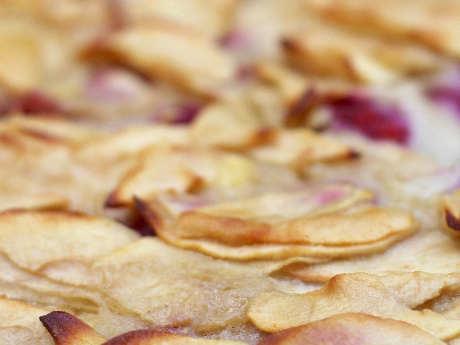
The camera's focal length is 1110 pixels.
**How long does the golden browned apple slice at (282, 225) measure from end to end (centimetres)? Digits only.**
5.2

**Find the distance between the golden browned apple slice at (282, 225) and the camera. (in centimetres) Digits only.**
21.8

